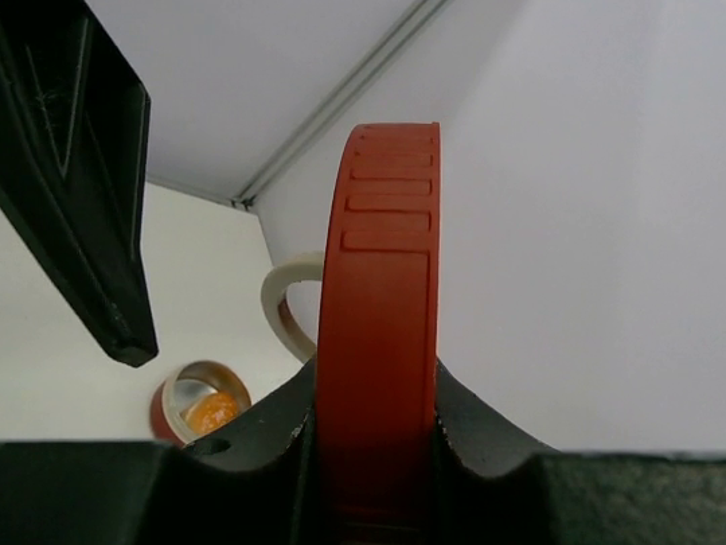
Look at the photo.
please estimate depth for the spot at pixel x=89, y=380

23 inches

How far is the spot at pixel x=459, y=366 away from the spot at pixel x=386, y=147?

24 inches

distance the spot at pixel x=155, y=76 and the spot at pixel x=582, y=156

24 inches

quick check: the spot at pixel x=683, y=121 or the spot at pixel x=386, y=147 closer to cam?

the spot at pixel x=386, y=147

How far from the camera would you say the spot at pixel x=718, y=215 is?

21 inches

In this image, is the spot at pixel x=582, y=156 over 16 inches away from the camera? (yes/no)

yes

